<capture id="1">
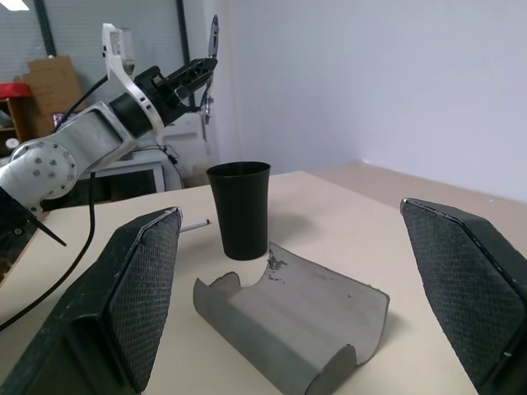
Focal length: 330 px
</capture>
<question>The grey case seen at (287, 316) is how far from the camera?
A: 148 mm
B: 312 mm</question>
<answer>B</answer>
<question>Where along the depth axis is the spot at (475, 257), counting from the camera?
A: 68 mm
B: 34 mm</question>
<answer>A</answer>
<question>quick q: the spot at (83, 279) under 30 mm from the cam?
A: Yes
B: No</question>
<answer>B</answer>
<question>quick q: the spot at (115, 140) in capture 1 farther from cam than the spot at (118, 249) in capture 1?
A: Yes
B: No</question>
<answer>A</answer>
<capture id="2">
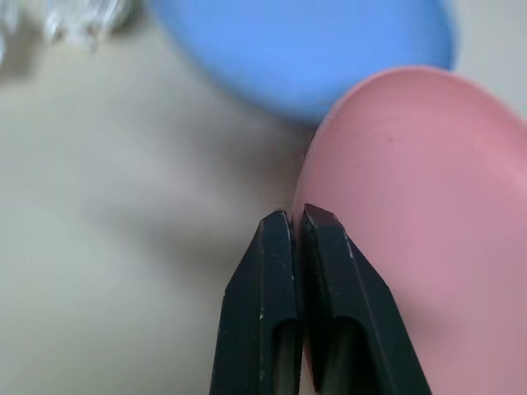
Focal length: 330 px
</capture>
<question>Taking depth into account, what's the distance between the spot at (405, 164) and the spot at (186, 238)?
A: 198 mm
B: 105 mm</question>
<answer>B</answer>
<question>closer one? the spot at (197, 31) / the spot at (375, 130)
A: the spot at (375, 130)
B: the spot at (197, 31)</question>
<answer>A</answer>
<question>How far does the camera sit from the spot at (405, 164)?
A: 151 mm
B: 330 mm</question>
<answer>A</answer>
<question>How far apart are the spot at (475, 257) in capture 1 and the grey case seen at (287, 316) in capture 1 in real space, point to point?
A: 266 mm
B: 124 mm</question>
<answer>A</answer>
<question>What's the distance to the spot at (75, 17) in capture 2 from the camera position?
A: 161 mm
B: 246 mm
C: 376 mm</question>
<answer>A</answer>
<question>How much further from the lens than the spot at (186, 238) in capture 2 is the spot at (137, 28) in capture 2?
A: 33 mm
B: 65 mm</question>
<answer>A</answer>
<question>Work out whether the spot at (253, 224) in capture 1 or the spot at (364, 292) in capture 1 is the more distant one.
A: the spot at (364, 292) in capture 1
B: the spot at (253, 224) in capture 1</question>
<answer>B</answer>
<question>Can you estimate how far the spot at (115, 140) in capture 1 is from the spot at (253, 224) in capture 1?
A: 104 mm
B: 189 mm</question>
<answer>B</answer>
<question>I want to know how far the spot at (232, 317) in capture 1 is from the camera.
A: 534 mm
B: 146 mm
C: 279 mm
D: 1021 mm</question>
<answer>C</answer>
